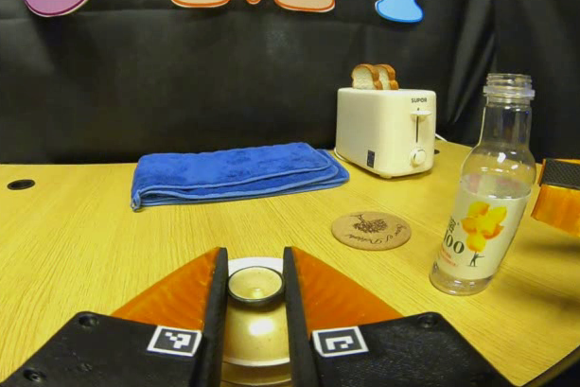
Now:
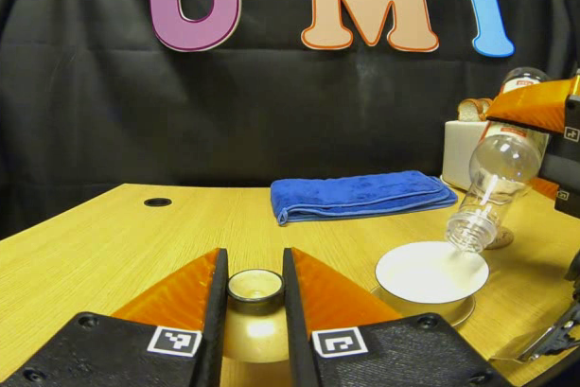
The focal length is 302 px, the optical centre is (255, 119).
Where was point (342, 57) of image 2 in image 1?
[218, 16]
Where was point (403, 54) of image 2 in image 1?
[292, 14]
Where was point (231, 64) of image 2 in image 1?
[94, 27]
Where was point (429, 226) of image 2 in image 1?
[306, 212]
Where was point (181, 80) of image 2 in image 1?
[46, 49]
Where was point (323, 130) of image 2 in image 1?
[195, 98]
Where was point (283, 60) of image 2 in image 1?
[151, 21]
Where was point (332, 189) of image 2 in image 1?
[203, 165]
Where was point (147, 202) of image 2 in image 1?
[10, 185]
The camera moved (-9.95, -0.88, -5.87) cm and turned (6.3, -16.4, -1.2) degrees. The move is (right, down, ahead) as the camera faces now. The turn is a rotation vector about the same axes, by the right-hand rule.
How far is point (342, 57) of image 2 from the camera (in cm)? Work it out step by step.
Same point in image 1: (218, 16)
Lens distortion: too large to triangulate
Estimated depth ≈ 65.7 cm
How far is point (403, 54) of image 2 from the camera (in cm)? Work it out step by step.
Same point in image 1: (292, 14)
Lens distortion: too large to triangulate
Estimated depth ≈ 65.4 cm
